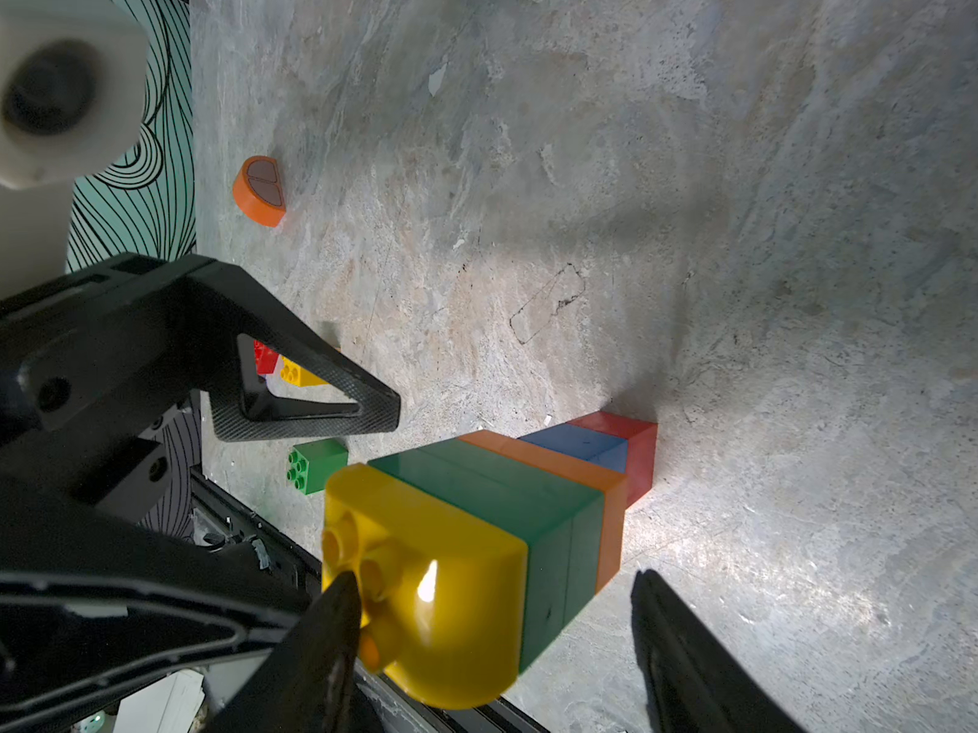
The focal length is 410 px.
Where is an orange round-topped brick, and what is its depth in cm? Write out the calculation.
Pixel: (256, 184)
Edge pixels: (233, 196), (281, 188)
Size in pixels = √((281 − 233)² + (196 − 188)²) = 49 px
Physical size ≈ 4.9 cm
Depth = focal length × physical size ÷ size in pixels = 410 × 4.9 ÷ 49 = 41.0 cm
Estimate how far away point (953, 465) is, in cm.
14.5
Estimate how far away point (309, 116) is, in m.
0.414
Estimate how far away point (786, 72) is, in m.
0.171
